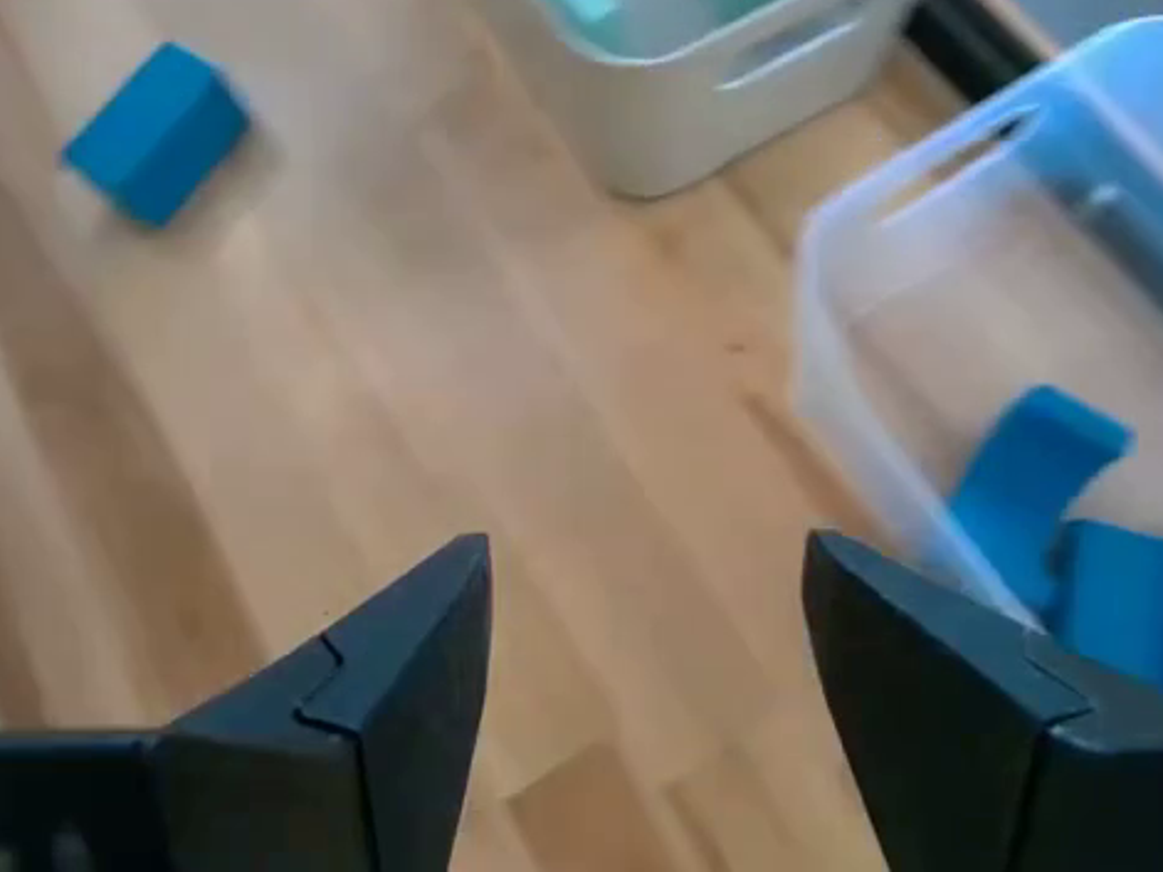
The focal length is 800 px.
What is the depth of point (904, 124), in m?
0.31
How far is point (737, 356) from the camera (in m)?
0.28
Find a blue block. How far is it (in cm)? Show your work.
Position in the image: (166, 127)
Opposite edges: (106, 196), (219, 72)
Size in the image = √((219 - 106)² + (196 - 72)²) = 168 px
True size ≈ 6.2 cm
Depth = focal length × true size / size in the image = 800 × 6.2 / 168 = 29.5 cm
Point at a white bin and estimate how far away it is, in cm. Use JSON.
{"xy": [672, 72], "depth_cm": 23.1}
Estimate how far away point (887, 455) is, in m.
0.21
